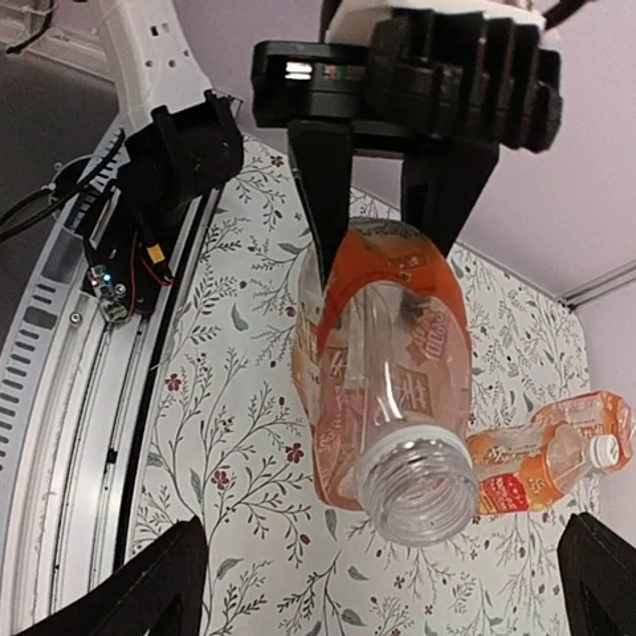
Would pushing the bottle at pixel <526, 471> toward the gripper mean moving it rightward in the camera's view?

No

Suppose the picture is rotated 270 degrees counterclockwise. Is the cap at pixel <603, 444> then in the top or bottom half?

Bottom

